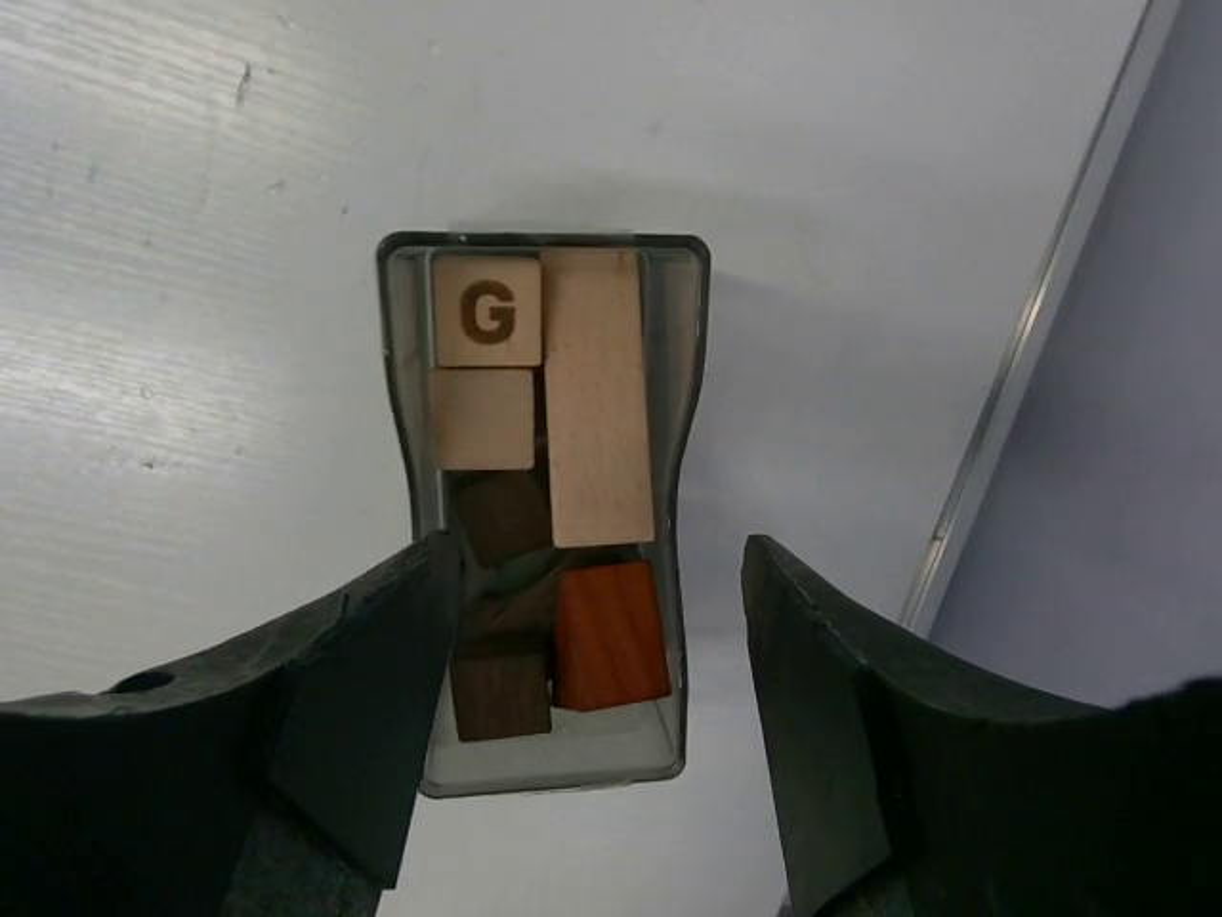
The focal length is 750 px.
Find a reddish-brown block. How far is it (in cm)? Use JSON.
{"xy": [608, 621], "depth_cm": 22.5}
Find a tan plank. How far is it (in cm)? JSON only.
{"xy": [592, 287], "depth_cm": 21.7}
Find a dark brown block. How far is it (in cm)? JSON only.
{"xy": [499, 673], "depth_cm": 22.8}
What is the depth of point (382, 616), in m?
0.10
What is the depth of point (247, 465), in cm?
24.5
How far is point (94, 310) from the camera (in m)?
0.23
